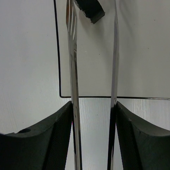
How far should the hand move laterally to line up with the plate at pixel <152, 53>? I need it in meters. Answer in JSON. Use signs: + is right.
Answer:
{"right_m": 0.086}
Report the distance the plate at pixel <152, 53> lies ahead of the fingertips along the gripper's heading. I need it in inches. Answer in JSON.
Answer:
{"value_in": 3.3}
